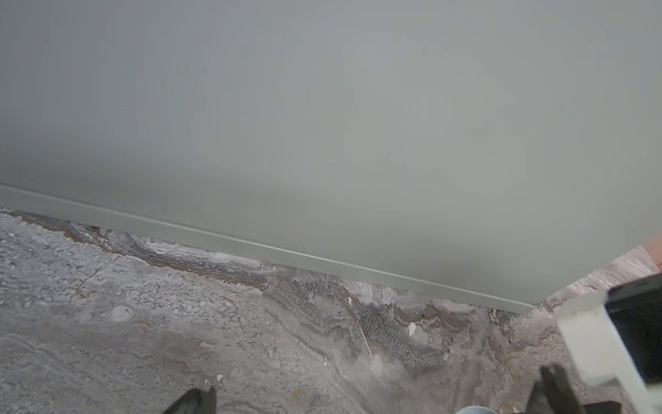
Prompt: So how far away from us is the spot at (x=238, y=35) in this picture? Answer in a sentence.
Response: The camera is 5.7 inches from the spot at (x=238, y=35).

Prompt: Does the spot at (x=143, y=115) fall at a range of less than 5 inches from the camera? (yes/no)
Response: No

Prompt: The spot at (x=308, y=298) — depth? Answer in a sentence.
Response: That's 10.4 inches.

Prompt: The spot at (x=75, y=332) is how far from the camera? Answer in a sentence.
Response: It's about 7.9 inches away.

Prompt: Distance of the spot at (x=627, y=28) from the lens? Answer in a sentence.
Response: The camera is 5.2 inches from the spot at (x=627, y=28).

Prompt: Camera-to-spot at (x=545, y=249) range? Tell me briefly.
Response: 10.0 inches or so.

